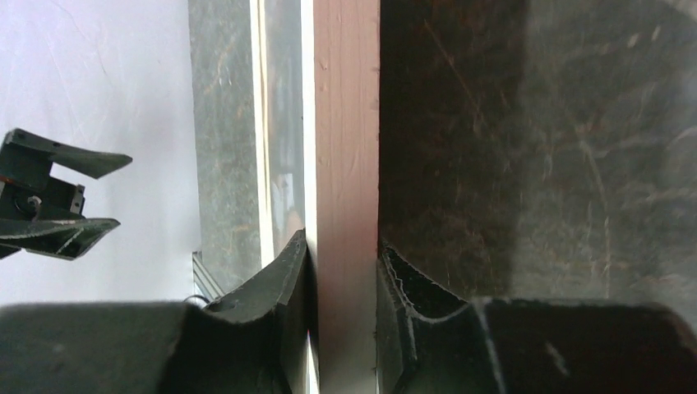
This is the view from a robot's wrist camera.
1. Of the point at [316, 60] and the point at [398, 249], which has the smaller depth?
The point at [316, 60]
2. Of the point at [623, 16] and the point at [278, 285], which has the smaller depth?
The point at [278, 285]
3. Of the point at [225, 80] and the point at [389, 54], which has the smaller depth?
The point at [389, 54]
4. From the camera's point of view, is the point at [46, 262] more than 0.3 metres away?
Yep
